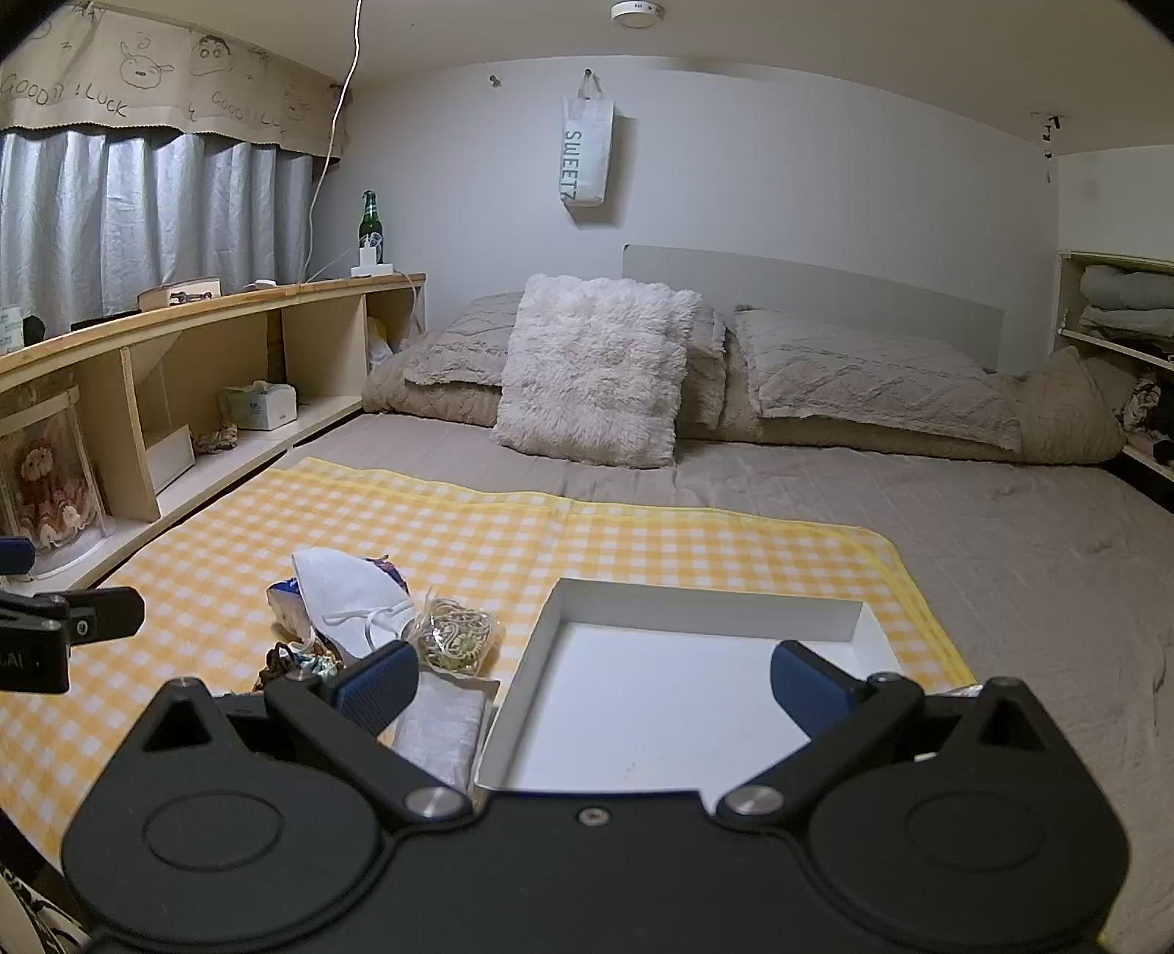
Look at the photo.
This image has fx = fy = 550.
larger camera distance the mask or the fluffy white cushion: fluffy white cushion
3D dist the green bottle located at x=370, y=224 to the fluffy white cushion located at x=595, y=373 (centimetres): 91.2
the fluffy white cushion - width (centimetres): 34.7
the green bottle distance to camera (centimetres): 130.2
camera-to-white box distance (centimetres): 44.4
